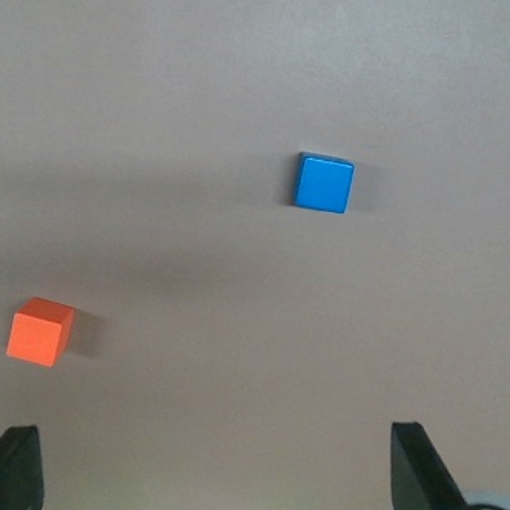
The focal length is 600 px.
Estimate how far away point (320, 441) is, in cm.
69.0
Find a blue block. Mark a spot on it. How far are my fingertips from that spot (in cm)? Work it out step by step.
Where the fingertips would meet: at (216, 434), depth: about 16.4 cm
Blue block: at (324, 177), depth: about 58.1 cm
Forward = object depth - fingertip depth = 58.1 - 16.4 = 41.7 cm
Right of the fingertips: about 7.8 cm
Down from the fingertips: about -9.9 cm
Straight-line distance = sqrt(forward^2 + right^2 + down^2) = sqrt(41.7^2 + 7.8^2 + (-9.9)^2) = 43.6 cm
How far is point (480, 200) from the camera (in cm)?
63.1
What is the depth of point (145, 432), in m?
0.688
